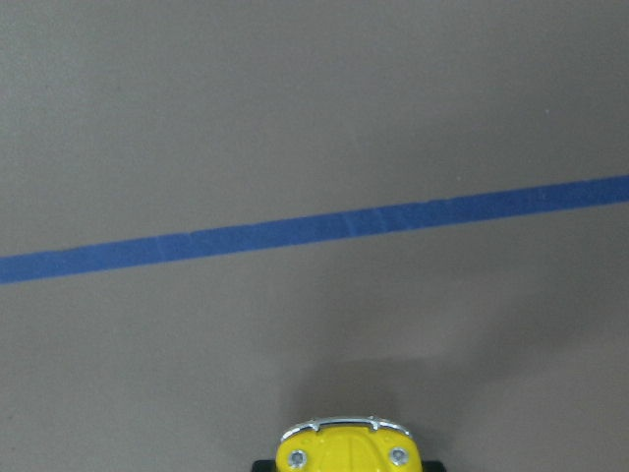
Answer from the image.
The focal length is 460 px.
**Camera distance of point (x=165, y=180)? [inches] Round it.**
Roughly 7 inches from the viewpoint.

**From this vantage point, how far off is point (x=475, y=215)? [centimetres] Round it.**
It's roughly 18 centimetres from the lens.

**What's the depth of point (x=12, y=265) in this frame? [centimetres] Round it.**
About 17 centimetres from the camera.

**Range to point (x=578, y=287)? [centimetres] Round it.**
Around 17 centimetres.

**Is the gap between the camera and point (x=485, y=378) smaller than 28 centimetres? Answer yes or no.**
yes

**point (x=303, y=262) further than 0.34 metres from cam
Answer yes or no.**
no

